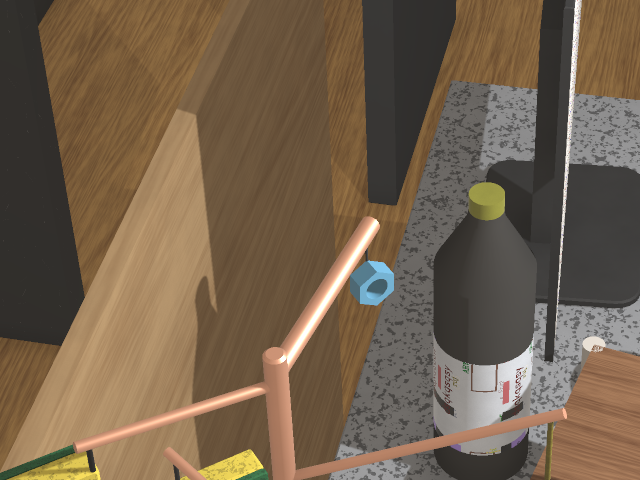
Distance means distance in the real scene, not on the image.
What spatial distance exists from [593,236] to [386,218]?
132.8 cm

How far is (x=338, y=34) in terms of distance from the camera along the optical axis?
3662 millimetres

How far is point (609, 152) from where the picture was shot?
6.669 ft

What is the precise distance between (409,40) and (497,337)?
166.9 centimetres

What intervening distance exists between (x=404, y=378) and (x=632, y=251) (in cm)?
29.3

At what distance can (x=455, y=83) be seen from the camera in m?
2.142

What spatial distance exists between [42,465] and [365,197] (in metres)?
2.215

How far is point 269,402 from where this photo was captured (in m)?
1.114

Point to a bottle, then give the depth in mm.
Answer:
(483, 338), 1553 mm

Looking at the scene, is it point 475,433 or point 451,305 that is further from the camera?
point 451,305

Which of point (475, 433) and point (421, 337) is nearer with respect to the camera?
point (475, 433)

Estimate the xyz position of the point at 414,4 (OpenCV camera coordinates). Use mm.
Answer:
(164, -409, 3170)

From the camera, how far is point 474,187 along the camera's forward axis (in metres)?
1.511

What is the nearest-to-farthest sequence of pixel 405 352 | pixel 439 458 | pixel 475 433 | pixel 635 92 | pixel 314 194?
pixel 475 433 → pixel 439 458 → pixel 405 352 → pixel 314 194 → pixel 635 92

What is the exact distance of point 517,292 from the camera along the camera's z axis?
1.528m

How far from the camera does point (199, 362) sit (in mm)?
1787

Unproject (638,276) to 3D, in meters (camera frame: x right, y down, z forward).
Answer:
(0.325, 0.037, 1.864)

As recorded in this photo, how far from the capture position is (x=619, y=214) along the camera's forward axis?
1938 millimetres
